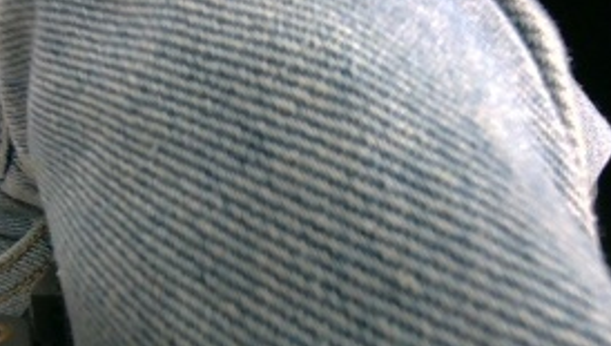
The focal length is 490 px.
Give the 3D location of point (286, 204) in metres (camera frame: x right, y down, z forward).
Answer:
(-0.003, 0.004, 0.062)

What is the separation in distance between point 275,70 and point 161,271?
0.104 feet

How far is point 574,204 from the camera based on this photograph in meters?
0.071

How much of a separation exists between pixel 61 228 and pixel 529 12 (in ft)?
0.263

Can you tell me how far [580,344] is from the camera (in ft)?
0.186

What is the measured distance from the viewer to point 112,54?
0.071m

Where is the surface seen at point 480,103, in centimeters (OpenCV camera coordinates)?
(2.3, -0.9, 6.7)

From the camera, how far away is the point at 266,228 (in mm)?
62

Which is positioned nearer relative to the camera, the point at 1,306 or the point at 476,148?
the point at 476,148

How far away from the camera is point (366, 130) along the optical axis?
0.062 metres

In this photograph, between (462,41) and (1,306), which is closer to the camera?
(462,41)

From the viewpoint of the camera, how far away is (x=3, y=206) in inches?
4.18

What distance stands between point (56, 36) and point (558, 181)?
79 mm

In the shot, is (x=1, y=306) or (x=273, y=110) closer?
(x=273, y=110)

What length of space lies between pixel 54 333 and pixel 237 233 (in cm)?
4.8

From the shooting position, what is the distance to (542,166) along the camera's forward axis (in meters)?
0.070

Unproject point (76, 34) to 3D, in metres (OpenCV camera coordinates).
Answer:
(-0.036, -0.022, 0.074)

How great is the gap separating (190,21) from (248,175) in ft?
0.077

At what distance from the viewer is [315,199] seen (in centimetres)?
6.1

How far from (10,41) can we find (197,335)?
62 mm

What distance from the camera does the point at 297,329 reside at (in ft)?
0.197
